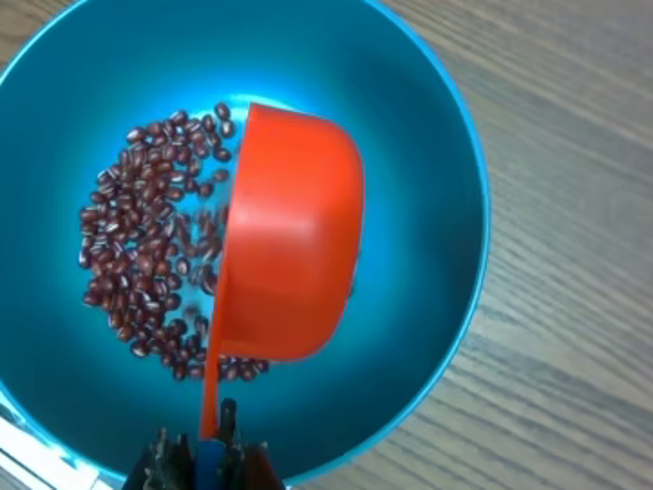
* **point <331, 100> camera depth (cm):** 23.0
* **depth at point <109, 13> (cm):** 19.2
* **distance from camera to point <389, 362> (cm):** 20.5
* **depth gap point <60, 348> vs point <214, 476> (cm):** 12.6
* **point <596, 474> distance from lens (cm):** 27.1
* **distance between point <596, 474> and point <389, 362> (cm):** 12.9
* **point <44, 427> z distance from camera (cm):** 16.5
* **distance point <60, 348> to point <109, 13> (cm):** 12.1
